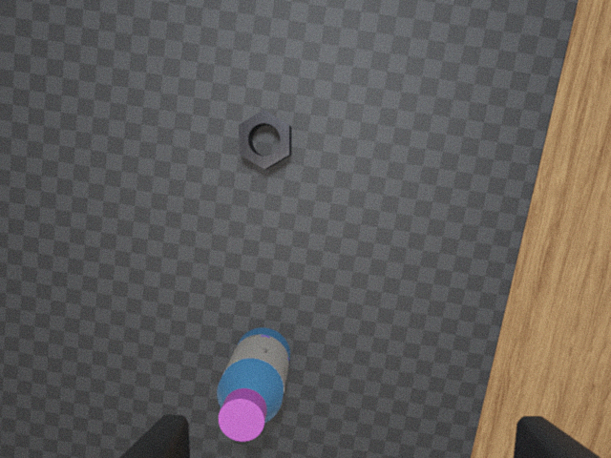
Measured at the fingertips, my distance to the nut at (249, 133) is 264 mm.
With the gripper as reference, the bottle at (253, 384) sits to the left.
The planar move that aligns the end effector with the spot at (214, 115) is 85 mm left and 91 mm up.
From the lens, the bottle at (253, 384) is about 291 mm away.
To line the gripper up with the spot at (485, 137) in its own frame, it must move 74 mm up.
